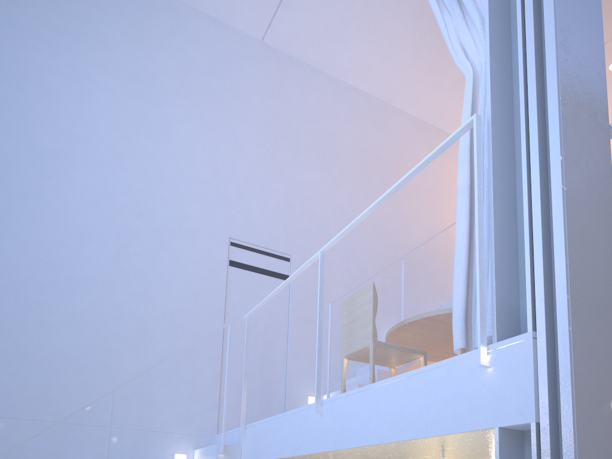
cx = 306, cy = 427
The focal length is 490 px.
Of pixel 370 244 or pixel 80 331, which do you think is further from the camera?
pixel 370 244

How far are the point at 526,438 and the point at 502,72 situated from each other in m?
0.79

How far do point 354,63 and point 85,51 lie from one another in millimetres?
1554

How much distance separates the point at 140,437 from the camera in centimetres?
230

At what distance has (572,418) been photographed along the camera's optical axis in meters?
0.79

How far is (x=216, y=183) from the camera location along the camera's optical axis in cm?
264

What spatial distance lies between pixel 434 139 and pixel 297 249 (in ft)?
4.99

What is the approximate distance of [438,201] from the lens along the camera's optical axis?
11.2 feet

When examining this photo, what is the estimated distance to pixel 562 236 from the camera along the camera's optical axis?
839 millimetres

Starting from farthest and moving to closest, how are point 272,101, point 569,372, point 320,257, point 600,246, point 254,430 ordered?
1. point 272,101
2. point 254,430
3. point 320,257
4. point 600,246
5. point 569,372

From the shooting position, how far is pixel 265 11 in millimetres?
2707

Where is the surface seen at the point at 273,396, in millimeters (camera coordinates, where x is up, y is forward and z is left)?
(166, 2659, 176)

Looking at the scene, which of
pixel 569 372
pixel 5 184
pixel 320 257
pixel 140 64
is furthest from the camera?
pixel 140 64

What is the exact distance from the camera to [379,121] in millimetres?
3245

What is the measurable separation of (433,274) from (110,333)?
2130mm

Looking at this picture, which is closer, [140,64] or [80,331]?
[80,331]

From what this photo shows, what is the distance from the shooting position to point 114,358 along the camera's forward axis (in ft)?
7.52

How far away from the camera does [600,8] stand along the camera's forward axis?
98 centimetres

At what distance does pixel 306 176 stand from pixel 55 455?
82.8 inches

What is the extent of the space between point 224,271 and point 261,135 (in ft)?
2.89

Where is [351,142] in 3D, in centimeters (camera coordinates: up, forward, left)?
(180, 311, -29)

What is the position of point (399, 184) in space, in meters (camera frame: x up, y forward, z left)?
(0.61, 1.24, -0.24)

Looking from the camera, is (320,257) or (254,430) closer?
(320,257)
